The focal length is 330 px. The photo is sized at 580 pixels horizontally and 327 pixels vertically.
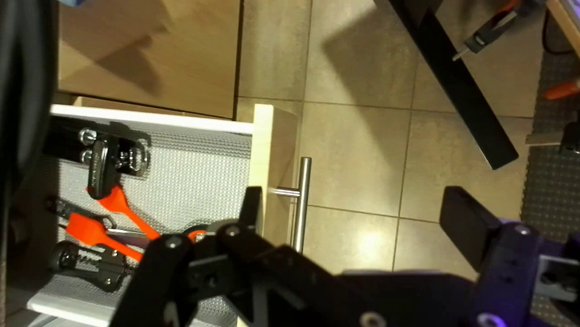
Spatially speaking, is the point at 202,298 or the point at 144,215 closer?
the point at 202,298

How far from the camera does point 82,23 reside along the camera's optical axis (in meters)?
0.487

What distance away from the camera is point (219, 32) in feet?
3.082

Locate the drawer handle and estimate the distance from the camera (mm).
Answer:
[302, 204], 356 mm

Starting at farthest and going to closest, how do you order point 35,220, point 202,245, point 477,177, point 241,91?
point 241,91 > point 477,177 > point 35,220 > point 202,245

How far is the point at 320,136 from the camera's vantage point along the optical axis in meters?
1.155

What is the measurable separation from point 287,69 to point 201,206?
2.702ft

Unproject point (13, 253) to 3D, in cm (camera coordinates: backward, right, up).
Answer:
(-48.3, -40.4, -13.0)

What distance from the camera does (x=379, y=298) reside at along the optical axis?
0.266ft

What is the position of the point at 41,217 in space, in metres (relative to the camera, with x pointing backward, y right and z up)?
(-0.487, -0.366, -0.078)

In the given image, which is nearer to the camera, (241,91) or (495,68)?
(495,68)

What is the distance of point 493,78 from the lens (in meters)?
1.026

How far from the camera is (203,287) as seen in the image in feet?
0.372

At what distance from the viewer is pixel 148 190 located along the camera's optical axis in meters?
0.453

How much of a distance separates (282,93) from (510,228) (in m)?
1.091

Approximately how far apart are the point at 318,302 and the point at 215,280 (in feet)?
0.171

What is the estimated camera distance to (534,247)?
104mm

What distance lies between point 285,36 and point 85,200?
884 mm
